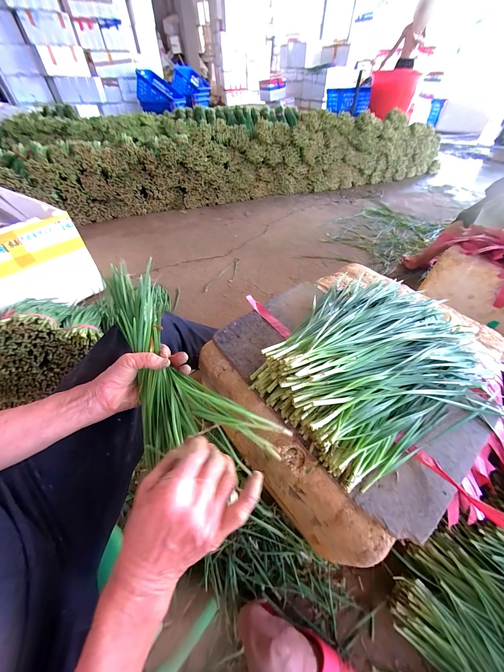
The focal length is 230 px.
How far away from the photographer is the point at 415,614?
0.403m

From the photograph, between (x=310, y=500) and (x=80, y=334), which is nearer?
(x=310, y=500)

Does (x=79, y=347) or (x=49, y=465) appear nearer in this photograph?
(x=49, y=465)

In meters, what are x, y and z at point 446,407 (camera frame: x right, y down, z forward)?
(0.314, 0.115, 0.377)

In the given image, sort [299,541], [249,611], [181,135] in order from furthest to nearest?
[181,135], [299,541], [249,611]

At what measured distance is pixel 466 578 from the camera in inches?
16.09

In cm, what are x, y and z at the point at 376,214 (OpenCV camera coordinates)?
(83.9, -82.1, 157.9)

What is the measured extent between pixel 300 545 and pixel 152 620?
1.351ft

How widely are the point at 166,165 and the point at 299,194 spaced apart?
1012 mm

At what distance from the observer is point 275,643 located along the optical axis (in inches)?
14.08

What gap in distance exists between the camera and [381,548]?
29.4cm

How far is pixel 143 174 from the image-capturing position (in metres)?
1.491

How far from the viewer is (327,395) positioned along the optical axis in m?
0.317

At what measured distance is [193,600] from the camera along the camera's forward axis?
44.4 centimetres

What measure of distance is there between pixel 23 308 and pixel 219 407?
75.6cm

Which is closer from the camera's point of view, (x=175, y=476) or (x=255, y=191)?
(x=175, y=476)

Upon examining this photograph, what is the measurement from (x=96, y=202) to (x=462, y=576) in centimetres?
217.0

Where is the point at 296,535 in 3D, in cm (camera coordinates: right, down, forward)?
(9.5, 42.8, 50.1)

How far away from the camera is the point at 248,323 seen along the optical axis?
19.57 inches

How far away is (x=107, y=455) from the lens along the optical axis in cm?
33.6

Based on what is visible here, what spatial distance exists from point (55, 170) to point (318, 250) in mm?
1561

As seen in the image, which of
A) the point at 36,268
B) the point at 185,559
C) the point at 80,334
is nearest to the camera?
the point at 185,559

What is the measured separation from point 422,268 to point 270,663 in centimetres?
137.2
